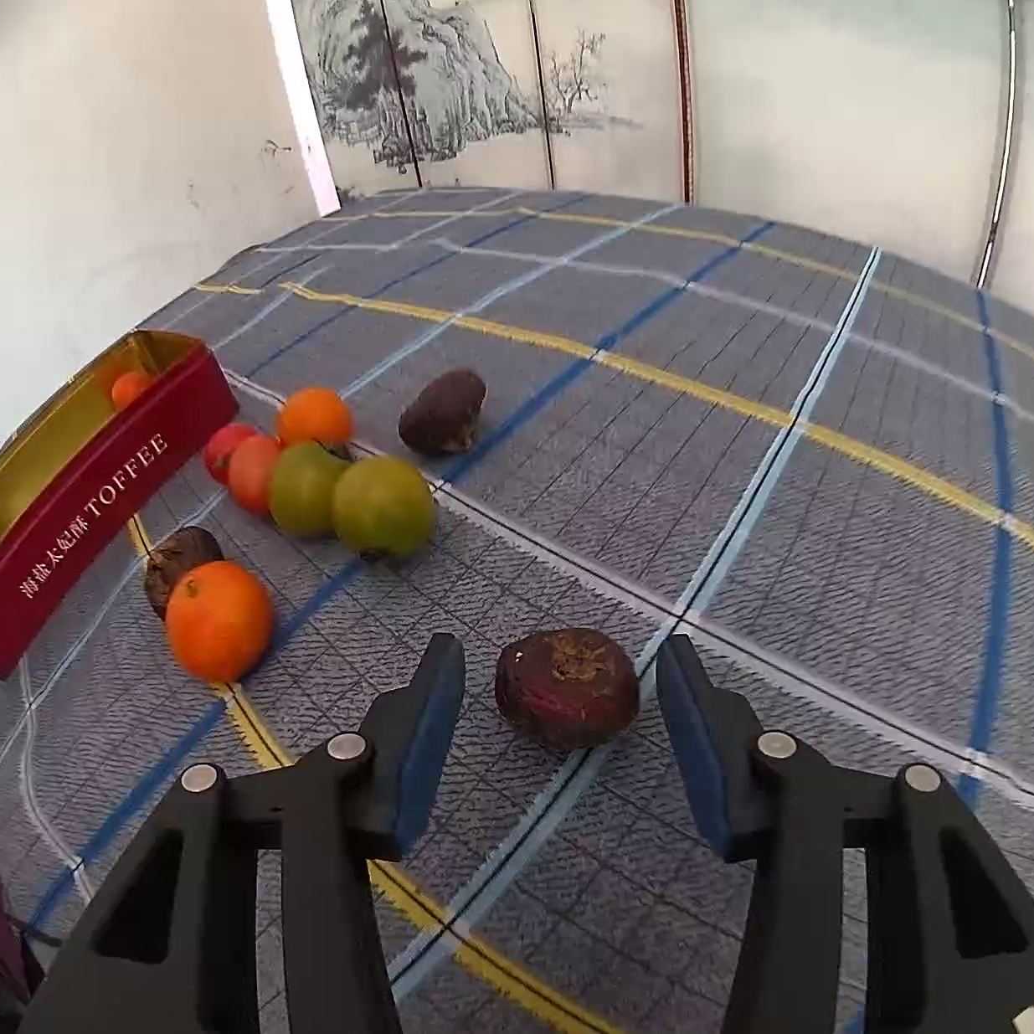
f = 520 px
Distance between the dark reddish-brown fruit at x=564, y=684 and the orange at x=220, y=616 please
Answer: Approx. 107 millimetres.
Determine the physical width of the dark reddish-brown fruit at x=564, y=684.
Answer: Approx. 34 millimetres.
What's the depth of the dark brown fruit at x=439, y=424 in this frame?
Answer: Approx. 192 millimetres.
